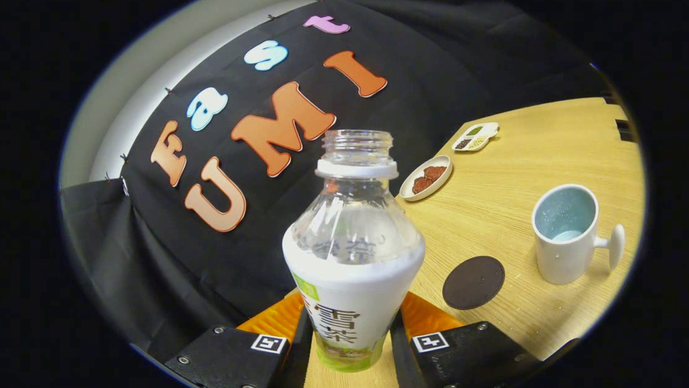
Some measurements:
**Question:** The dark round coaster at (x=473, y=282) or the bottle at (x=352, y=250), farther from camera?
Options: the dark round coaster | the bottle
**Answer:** the dark round coaster

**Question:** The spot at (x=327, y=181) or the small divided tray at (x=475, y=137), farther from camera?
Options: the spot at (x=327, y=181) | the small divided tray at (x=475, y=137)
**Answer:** the small divided tray at (x=475, y=137)

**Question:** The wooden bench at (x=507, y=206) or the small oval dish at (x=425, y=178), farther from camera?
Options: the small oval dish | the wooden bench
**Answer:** the small oval dish

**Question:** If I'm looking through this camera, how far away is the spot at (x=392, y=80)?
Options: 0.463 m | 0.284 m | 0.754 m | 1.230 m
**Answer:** 0.754 m

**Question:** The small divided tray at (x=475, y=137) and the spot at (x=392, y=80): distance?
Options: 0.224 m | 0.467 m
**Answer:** 0.467 m

